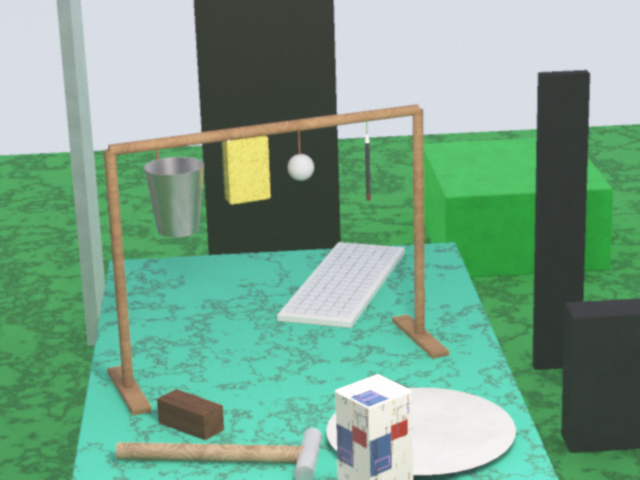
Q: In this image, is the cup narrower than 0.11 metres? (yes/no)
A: Yes.
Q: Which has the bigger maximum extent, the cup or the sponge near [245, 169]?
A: The cup.
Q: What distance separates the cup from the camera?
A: 2.18 metres.
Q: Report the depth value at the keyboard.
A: 2.69 metres.
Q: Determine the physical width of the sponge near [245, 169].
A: 0.07 metres.
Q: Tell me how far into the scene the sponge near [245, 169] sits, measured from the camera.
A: 2.29 metres.
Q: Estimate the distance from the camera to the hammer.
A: 2.11 metres.
